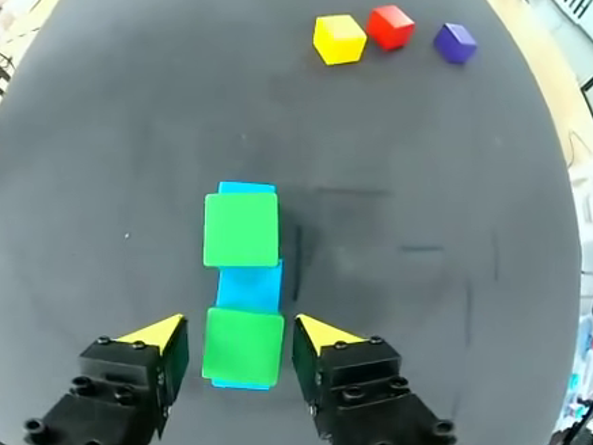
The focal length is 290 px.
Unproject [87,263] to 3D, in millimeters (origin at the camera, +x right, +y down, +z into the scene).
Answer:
(-138, 29, 153)

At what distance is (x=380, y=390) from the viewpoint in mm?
66

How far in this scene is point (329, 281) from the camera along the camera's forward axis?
0.169m

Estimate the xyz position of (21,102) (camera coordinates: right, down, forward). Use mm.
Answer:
(-275, -125, 171)

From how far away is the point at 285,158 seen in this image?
0.602ft

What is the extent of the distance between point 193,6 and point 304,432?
1.209 ft

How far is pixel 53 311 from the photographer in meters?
0.142

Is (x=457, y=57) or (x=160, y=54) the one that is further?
(x=457, y=57)

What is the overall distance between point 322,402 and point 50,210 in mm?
217

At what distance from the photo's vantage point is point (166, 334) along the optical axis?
0.081 metres

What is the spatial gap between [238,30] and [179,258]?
19.6 cm

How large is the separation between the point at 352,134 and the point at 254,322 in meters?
0.143

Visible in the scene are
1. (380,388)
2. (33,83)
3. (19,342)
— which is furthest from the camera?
(33,83)

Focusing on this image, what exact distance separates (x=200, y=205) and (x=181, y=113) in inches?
2.86

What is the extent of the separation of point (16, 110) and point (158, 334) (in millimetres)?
293

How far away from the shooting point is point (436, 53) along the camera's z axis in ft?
0.738

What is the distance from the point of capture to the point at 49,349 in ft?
0.444

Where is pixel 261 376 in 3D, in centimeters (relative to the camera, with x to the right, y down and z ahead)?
(-1.2, 6.0, 10.0)

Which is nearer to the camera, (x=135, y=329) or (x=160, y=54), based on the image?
(x=135, y=329)

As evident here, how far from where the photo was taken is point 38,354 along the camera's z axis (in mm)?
132

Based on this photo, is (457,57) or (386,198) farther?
(457,57)

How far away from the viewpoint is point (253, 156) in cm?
18.1

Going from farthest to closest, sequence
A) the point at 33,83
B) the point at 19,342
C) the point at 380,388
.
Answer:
1. the point at 33,83
2. the point at 19,342
3. the point at 380,388
